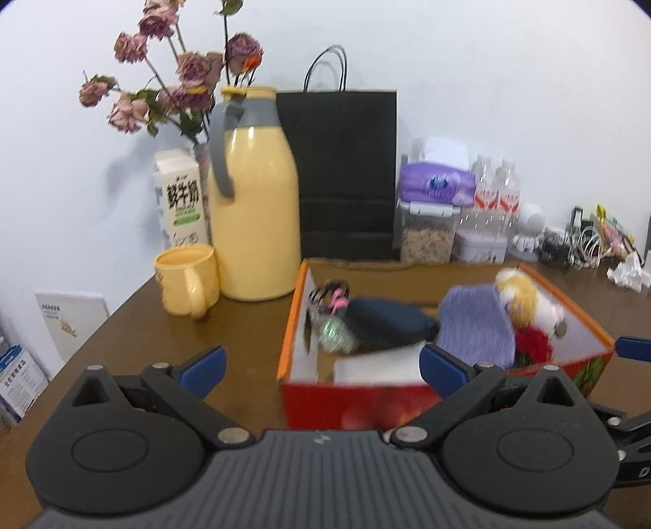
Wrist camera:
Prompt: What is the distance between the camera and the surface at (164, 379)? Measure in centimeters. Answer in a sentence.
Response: The estimated depth of the surface at (164, 379) from the camera is 8.1 cm.

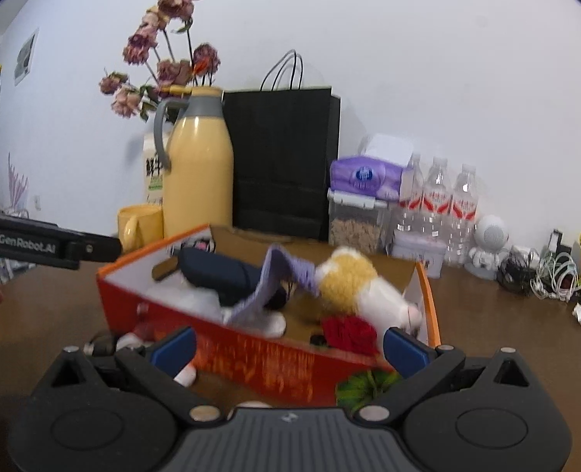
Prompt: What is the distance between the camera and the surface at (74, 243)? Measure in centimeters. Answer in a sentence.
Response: The estimated depth of the surface at (74, 243) from the camera is 11.9 cm.

